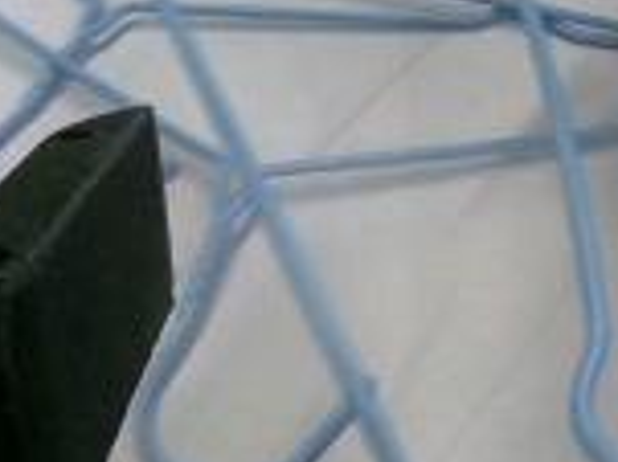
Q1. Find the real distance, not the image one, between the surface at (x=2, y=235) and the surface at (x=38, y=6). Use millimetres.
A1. 266 mm

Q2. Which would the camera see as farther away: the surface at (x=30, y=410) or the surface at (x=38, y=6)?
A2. The surface at (x=38, y=6)

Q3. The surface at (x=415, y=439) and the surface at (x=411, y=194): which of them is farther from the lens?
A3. The surface at (x=411, y=194)

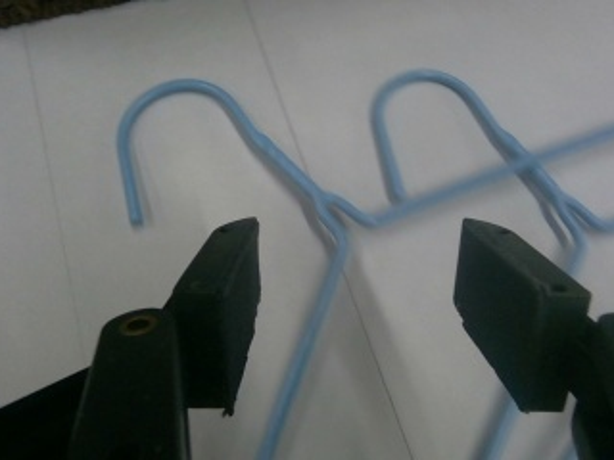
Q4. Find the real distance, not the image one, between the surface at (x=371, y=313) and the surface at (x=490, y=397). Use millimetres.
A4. 50 mm

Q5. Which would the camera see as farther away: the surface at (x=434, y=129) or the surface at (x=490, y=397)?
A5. The surface at (x=434, y=129)

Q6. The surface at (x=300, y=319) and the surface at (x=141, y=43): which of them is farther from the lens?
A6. The surface at (x=141, y=43)

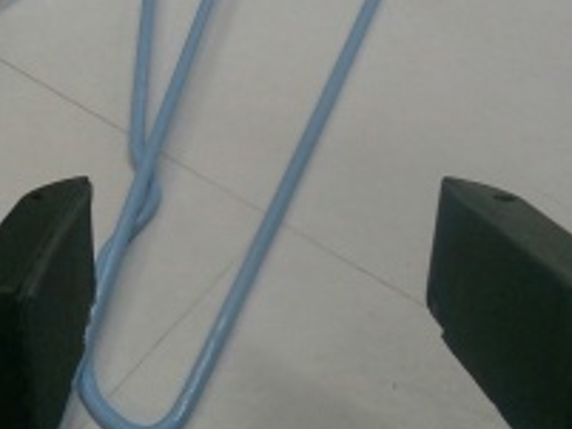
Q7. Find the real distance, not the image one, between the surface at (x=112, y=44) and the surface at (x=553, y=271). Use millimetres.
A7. 195 mm

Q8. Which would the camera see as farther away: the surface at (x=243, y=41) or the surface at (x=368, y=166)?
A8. The surface at (x=243, y=41)

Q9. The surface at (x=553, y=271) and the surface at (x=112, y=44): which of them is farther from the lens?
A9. The surface at (x=112, y=44)

